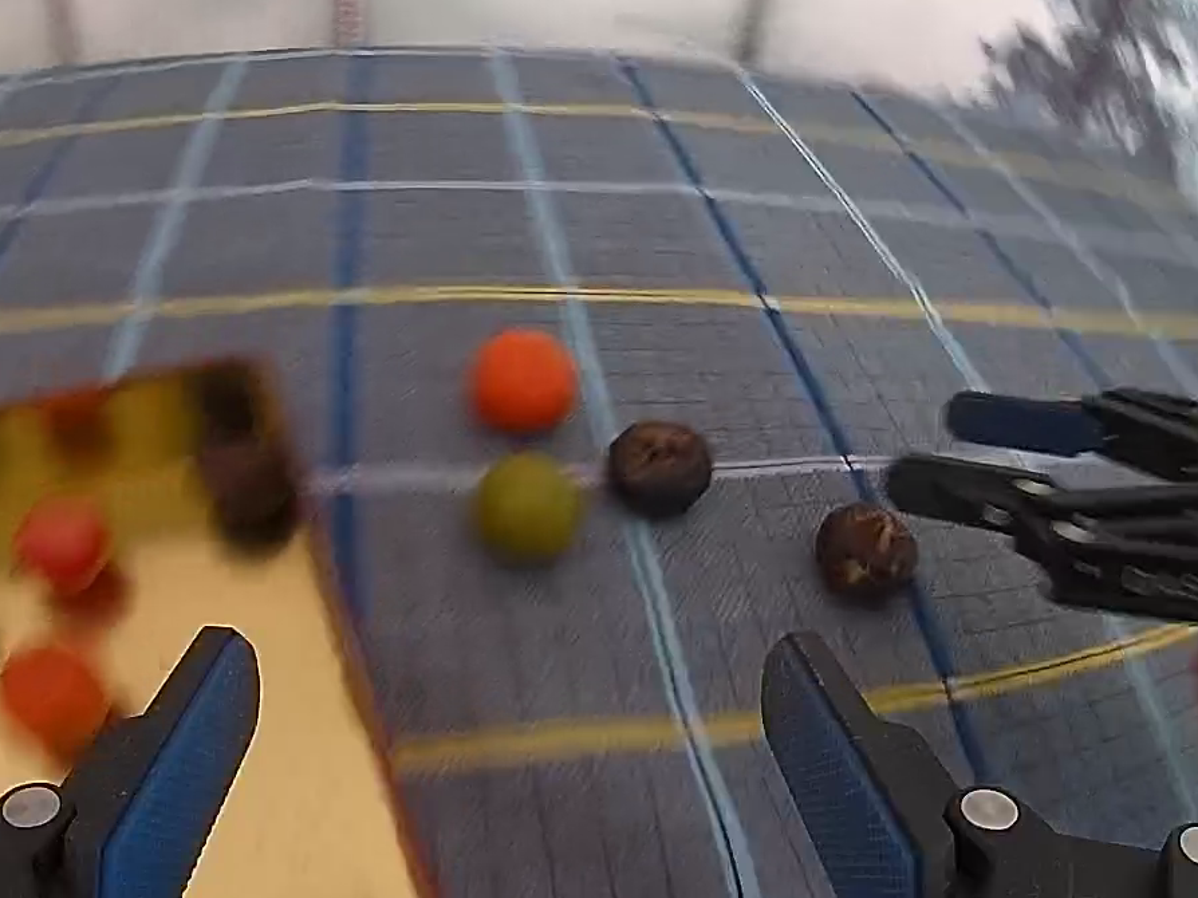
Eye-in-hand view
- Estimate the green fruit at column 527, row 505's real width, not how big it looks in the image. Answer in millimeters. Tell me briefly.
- Approximately 39 mm.
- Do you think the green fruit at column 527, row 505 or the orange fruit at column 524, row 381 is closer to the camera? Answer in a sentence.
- The green fruit is nearer the lens.
